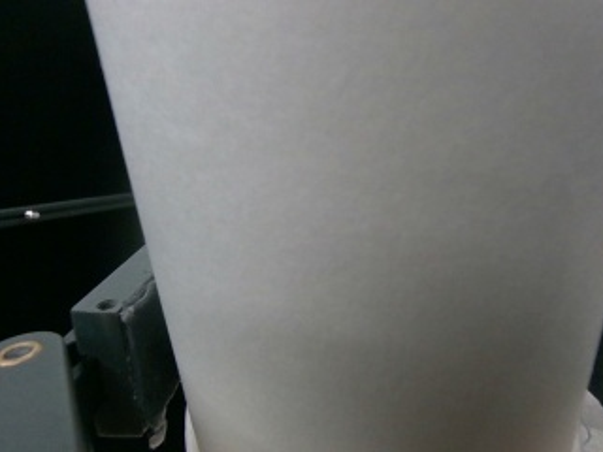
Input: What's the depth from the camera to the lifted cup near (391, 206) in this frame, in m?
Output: Maybe 0.041 m.
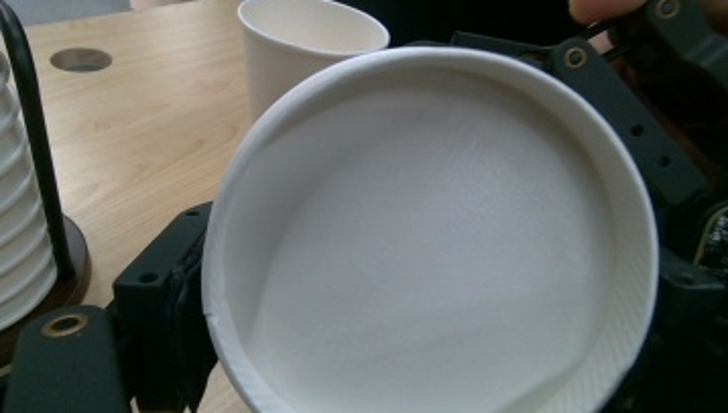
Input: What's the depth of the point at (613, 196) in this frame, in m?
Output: Maybe 0.082 m.
